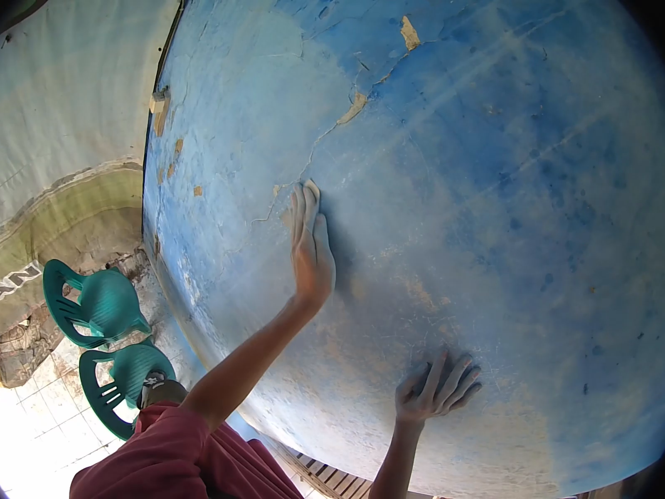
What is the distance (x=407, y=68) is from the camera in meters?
0.226

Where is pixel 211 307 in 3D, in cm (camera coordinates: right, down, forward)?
(-47.0, 22.2, 89.3)

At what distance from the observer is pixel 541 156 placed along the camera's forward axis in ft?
0.567

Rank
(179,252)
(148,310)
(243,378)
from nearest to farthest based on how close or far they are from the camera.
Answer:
(243,378)
(179,252)
(148,310)

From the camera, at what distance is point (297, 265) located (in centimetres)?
36.8

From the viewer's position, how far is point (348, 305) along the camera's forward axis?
1.358ft

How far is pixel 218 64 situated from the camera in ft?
1.353

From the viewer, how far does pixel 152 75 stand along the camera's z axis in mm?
565

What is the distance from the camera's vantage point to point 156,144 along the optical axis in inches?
31.24

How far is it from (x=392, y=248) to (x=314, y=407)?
60.4cm

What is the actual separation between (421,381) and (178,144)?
87.7 cm

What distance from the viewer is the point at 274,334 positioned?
0.348 metres

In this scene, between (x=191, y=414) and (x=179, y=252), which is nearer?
(x=191, y=414)

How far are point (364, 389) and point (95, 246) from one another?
2054 millimetres

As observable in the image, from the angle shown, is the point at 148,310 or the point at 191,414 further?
the point at 148,310

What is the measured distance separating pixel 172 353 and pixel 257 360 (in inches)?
70.33

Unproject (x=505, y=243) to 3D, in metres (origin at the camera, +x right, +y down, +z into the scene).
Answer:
(0.186, -0.008, 0.227)

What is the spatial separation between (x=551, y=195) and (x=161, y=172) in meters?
1.132

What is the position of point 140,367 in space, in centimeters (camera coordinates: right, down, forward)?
(-101.0, 61.9, 95.8)

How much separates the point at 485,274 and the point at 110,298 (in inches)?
60.40

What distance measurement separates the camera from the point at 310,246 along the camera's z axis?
360 mm

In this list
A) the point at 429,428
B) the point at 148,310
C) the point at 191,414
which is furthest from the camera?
the point at 148,310

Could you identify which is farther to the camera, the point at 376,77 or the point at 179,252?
the point at 179,252
